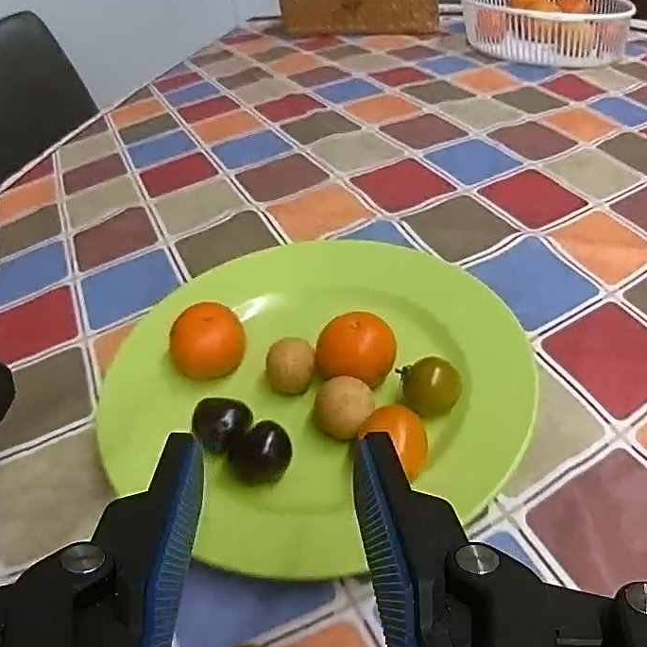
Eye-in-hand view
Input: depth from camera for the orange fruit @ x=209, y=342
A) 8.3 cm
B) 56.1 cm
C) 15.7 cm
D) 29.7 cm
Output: D
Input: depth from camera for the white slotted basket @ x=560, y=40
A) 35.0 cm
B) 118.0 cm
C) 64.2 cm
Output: C
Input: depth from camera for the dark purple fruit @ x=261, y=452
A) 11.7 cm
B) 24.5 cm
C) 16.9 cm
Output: B
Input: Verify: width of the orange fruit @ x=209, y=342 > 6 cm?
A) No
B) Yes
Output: A
